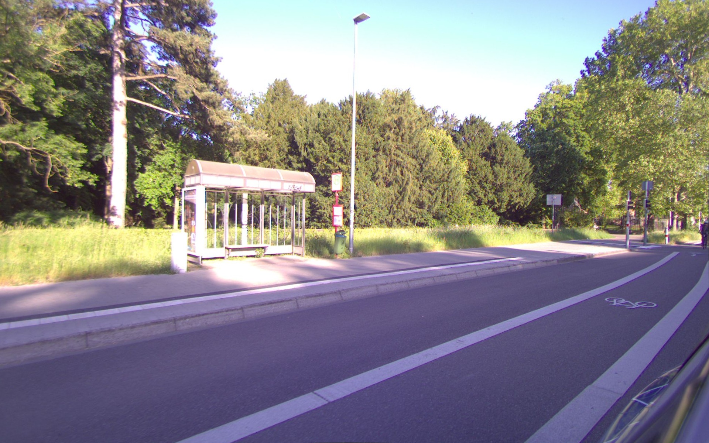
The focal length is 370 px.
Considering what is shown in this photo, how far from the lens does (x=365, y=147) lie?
130 ft

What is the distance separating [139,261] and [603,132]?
179 ft

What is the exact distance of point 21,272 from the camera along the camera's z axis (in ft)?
25.1

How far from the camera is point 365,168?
4046 cm

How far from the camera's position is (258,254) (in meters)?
12.8

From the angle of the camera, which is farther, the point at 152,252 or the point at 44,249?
the point at 152,252

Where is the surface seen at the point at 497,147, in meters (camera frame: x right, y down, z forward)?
(20.79, -9.40, 51.65)

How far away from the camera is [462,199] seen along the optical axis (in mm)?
43992

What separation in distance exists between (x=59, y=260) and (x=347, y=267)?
6819 mm

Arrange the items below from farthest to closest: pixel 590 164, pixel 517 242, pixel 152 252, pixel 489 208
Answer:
pixel 590 164, pixel 489 208, pixel 517 242, pixel 152 252

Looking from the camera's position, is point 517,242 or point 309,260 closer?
point 309,260

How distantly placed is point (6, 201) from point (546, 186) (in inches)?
2544

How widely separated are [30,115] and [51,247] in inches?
1006

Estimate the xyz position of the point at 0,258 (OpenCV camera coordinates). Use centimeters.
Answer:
(-769, 87, 806)

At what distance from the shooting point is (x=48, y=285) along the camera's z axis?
718 centimetres

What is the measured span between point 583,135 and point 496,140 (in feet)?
99.7

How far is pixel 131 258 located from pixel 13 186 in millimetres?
24549

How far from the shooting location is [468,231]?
2099 cm

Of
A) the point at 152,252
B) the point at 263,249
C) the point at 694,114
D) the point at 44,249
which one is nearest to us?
the point at 44,249

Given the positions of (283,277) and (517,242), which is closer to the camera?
(283,277)

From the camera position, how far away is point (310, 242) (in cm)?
1448

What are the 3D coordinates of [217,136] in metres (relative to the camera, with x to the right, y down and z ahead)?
(-11.16, -6.52, 30.91)

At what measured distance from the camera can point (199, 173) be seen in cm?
1020
